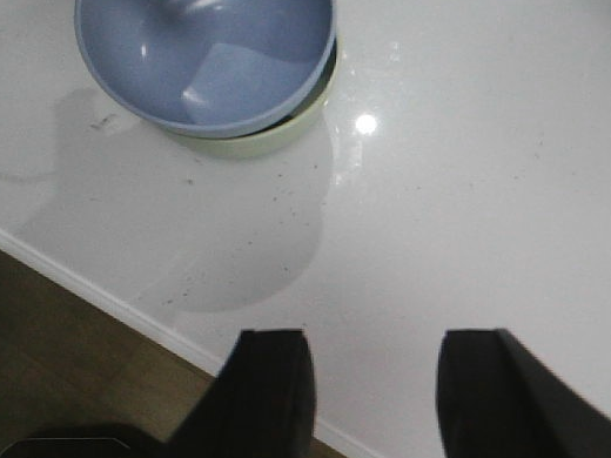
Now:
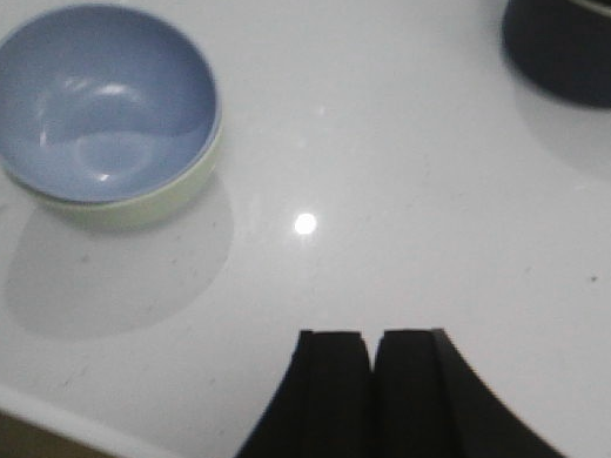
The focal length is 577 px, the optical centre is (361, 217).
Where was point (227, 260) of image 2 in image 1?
[325, 205]
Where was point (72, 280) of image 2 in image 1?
[175, 201]
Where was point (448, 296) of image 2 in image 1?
[542, 281]
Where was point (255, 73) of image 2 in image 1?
[372, 3]
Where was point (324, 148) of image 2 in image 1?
[435, 100]
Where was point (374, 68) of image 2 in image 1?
[498, 15]
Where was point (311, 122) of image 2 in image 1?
[425, 69]
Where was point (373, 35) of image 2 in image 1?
out of view
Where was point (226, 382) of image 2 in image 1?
[314, 329]
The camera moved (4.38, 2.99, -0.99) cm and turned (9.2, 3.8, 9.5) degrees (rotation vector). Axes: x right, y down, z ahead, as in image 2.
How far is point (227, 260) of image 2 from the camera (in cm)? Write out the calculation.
Match in image 1: (325, 205)
Lens distortion: small
Without the rotation = (325, 205) rotated by (-9.2, -3.8, -9.5) degrees = (292, 307)
Parallax in x = 292 − 227 = 65 px
Pixels from centre = 292 − 361 = -69 px
Depth = (focal length × move right − pixels from centre × move ahead) / parallax = (577 × 4.38 − (-69) × (-0.99)) / 65 = (2527.26 − 68.31) / 65 = 2458.95 / 65 = 37.8 cm
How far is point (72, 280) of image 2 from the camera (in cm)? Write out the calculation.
Match in image 1: (175, 201)
Lens distortion: small
Without the rotation = (175, 201) rotated by (-9.2, -3.8, -9.5) degrees = (137, 330)
Parallax in x = 137 − 72 = 65 px
Pixels from centre = 137 − 361 = -224 px
Depth = (focal length × move right − pixels from centre × move ahead) / parallax = (577 × 4.38 − (-224) × (-0.99)) / 65 = (2527.26 − 221.76) / 65 = 2305.5 / 65 = 35.5 cm
